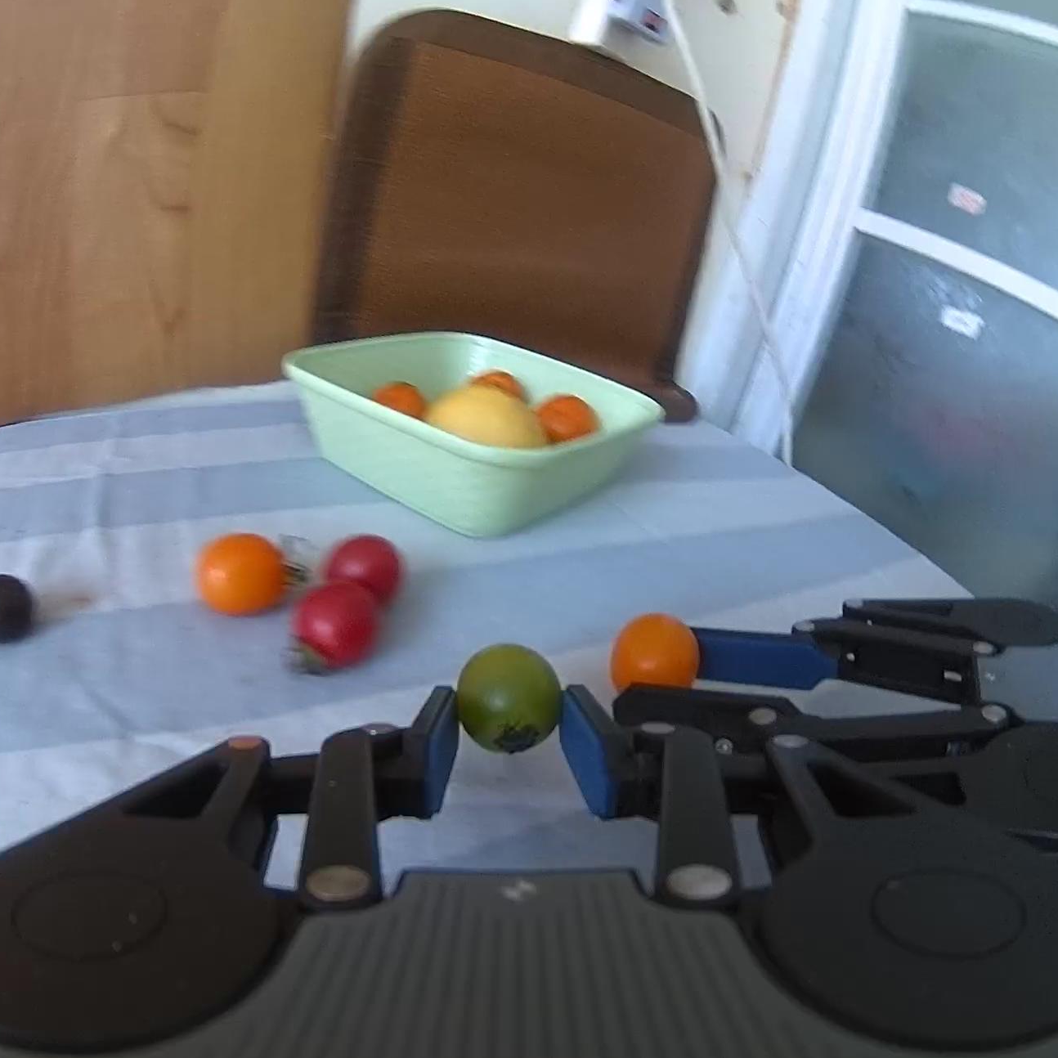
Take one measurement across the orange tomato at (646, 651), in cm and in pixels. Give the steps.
True size ≈ 2.7 cm
Edge pixels: (612, 654), (698, 647)
Size in the image = √((698 - 612)² + (654 - 647)²) = 86 px
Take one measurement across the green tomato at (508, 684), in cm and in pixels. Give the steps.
True size ≈ 2.7 cm
Edge pixels: (508, 644), (508, 752)
Size in the image = 752 - 644 = 108 px
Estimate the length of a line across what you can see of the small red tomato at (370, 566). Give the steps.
True size ≈ 2.7 cm
Edge pixels: (332, 551), (401, 579)
Size in the image = √((401 - 332)² + (579 - 551)²) = 74 px
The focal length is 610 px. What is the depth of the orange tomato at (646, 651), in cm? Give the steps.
Depth = focal length × true size / size in the image = 610 × 2.7 / 86 = 19.2 cm
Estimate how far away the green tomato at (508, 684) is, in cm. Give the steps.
Depth = focal length × true size / size in the image = 610 × 2.7 / 108 = 15.2 cm
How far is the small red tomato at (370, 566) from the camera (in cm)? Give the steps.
Depth = focal length × true size / size in the image = 610 × 2.7 / 74 = 22.3 cm
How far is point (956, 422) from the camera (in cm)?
43.2
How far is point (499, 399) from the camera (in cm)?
28.1
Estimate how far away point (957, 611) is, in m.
0.17
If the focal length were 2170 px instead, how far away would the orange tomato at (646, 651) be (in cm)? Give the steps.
Depth = focal length × true size / size in the image = 2170 × 2.7 / 86 = 68.1 cm
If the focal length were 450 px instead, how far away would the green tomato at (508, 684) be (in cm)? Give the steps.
Depth = focal length × true size / size in the image = 450 × 2.7 / 108 = 11.2 cm
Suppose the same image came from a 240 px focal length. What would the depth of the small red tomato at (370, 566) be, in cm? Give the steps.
Depth = focal length × true size / size in the image = 240 × 2.7 / 74 = 8.8 cm
